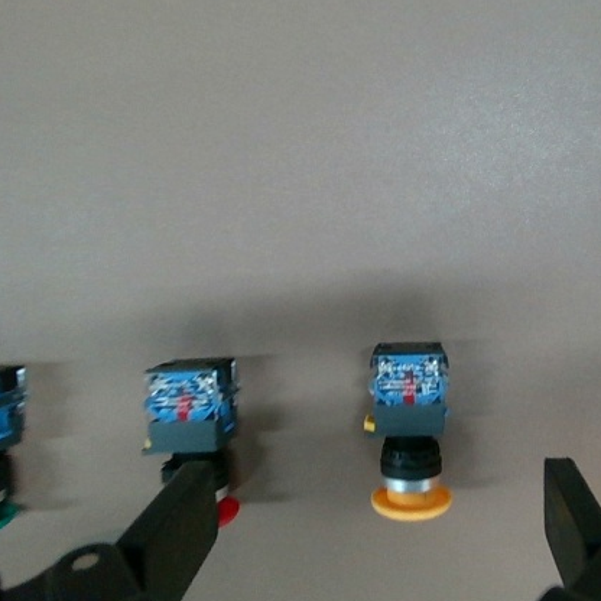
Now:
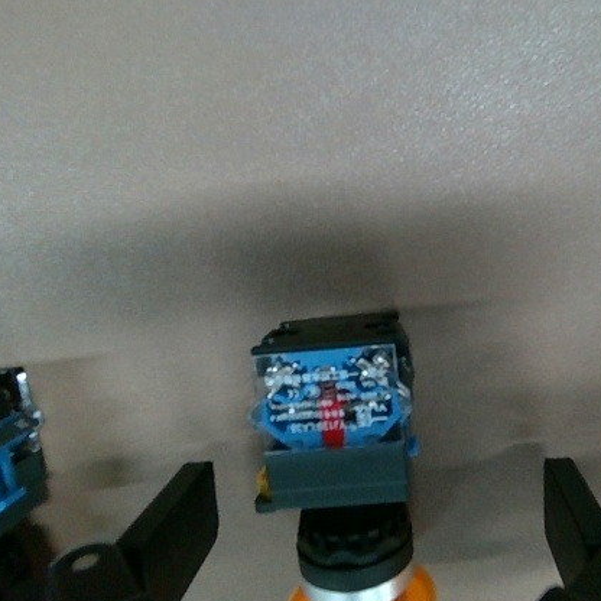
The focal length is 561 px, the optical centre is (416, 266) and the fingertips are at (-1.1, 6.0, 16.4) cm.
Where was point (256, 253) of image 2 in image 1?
[368, 306]
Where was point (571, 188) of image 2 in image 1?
[536, 283]
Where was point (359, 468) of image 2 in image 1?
[419, 416]
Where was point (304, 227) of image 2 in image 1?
[394, 294]
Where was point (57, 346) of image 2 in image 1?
[252, 348]
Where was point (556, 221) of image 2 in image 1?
[528, 300]
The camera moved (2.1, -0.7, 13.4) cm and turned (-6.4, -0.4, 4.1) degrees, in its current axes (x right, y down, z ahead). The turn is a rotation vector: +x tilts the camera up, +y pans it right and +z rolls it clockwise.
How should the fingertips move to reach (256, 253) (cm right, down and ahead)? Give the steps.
In image 1: (368, 306)
Lens distortion: small
With the camera's turn undone = (368, 306) rotated by (6.4, 0.4, -4.1) degrees = (373, 246)
Shift in x = 373 − 256 = 117 px
Pixels from centre = 373 − 416 = -43 px
Depth = (focal length × move right − pixels from centre × move ahead) ÷ shift = (561 × 2.1 − (-43) × 13.4) ÷ 117 = (1178.1 − (-576.2)) ÷ 117 = 1754.3 ÷ 117 = 15.0 cm
Right of the camera = (x − centre x) × depth ÷ focal length = (256 − 416) × 15.0 ÷ 561 = -4.3 cm
Down from the camera = (y − centre y) × depth ÷ focal length = (253 − 266) × 15.0 ÷ 561 = -0.3 cm
Offset = (right, down, depth) − fingertips = (-4.3, -0.3, 15.0) − (-1.1, 6.0, 16.4) = (-3.2, -6.3, -1.4) cm
Would the fingertips close on that exact spot? no
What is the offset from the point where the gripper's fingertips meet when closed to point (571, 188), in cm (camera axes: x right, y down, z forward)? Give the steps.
In image 1: (536, 283)
Lens distortion: small
With the camera's turn undone = (536, 283) rotated by (6.4, 0.4, -4.1) degrees = (539, 211)
Shift in x = 539 − 571 = -32 px
Pixels from centre = 539 − 416 = 123 px
Depth = (focal length × move right − pixels from centre × move ahead) ÷ shift = (561 × 2.1 − 123 × 13.4) ÷ (-32) = (1178.1 − 1648.2) ÷ (-32) = -470.1 ÷ (-32) = 14.7 cm
Right of the camera = (x − centre x) × depth ÷ focal length = (571 − 416) × 14.7 ÷ 561 = 4.1 cm
Down from the camera = (y − centre y) × depth ÷ focal length = (188 − 266) × 14.7 ÷ 561 = -2.0 cm
Offset = (right, down, depth) − fingertips = (4.1, -2.0, 14.7) − (-1.1, 6.0, 16.4) = (5.2, -8.0, -1.7) cm
Would the fingertips close on that exact spot? no
